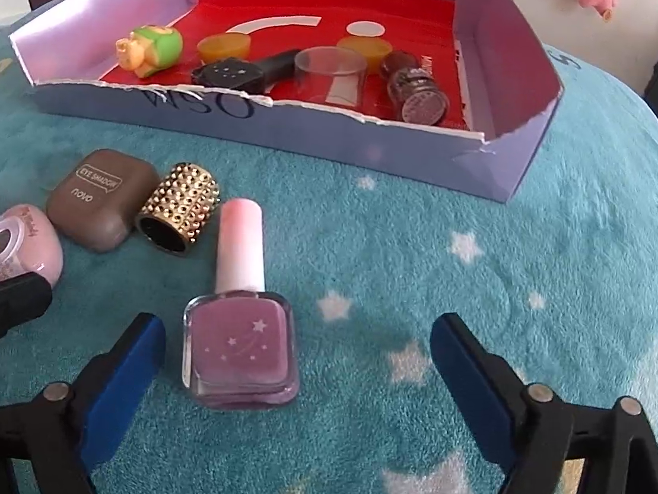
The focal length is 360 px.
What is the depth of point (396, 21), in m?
0.282
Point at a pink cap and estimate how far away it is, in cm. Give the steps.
Location: (241, 216)
Edges: (218, 245), (262, 245)
Span in the image = 262 − 218 = 44 px
Physical span ≈ 1.6 cm
Distance = focal length × physical span ÷ span in the image = 360 × 1.6 ÷ 44 = 13.1 cm
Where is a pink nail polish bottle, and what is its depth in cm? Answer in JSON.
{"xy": [237, 331], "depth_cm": 10.3}
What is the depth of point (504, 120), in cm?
17.8
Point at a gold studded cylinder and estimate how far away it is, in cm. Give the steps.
Location: (184, 200)
Edges: (155, 244), (206, 170)
Span in the image = √((206 − 155)² + (244 − 170)²) = 90 px
Physical span ≈ 3.6 cm
Distance = focal length × physical span ÷ span in the image = 360 × 3.6 ÷ 90 = 14.4 cm
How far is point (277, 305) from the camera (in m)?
0.110
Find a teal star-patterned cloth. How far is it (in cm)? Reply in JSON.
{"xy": [593, 281], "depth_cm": 12.7}
